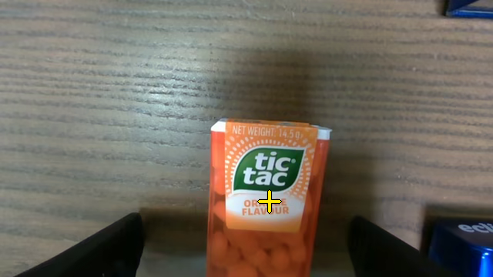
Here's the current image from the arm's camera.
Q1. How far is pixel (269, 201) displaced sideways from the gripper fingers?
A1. 0.9cm to the right.

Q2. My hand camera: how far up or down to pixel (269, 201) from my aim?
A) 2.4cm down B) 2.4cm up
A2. B

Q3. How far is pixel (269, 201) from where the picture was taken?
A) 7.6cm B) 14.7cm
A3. A

